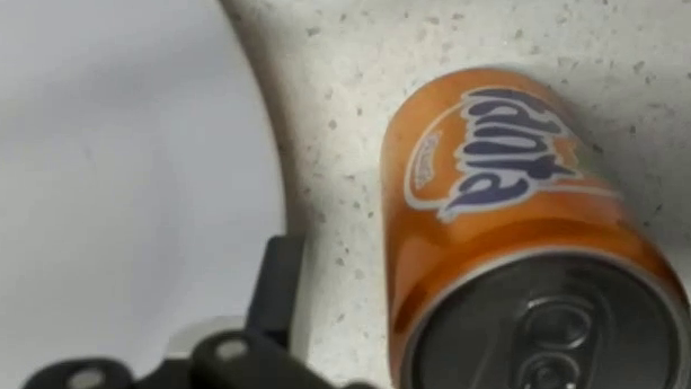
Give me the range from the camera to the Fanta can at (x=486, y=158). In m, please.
I'd estimate 0.169 m.
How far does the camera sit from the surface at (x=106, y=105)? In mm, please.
I'd estimate 231 mm.
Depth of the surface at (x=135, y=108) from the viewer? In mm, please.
It's roughly 231 mm from the lens.
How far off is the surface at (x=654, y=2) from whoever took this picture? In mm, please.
Its depth is about 219 mm.
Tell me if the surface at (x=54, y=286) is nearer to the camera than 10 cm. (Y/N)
N
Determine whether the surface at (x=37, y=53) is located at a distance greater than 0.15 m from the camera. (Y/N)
Y
